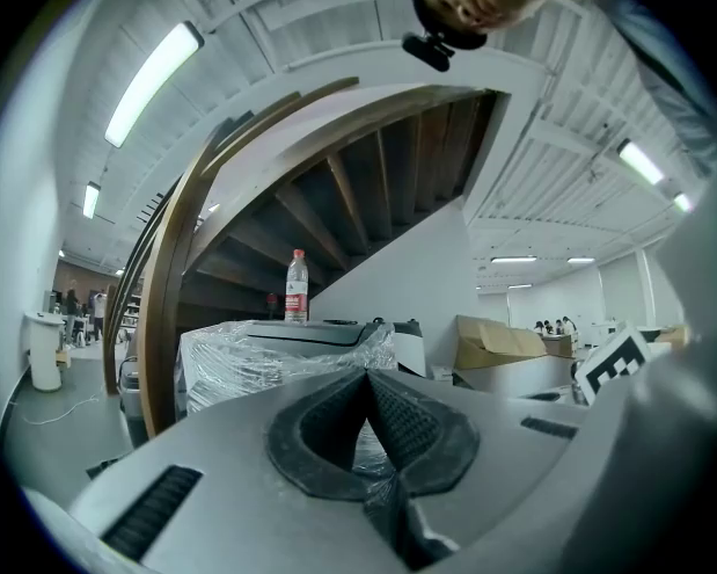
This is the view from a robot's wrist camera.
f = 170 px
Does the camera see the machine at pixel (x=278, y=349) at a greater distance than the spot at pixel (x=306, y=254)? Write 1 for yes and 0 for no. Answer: 0
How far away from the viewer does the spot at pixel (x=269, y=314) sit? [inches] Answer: About 45.3 inches.
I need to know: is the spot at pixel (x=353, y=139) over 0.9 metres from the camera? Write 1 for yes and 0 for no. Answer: 0
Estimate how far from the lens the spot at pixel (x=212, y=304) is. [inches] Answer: About 36.4 inches.
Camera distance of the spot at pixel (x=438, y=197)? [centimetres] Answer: About 162.1 centimetres.
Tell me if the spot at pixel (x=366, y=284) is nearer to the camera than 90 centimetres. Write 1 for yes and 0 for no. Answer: 0
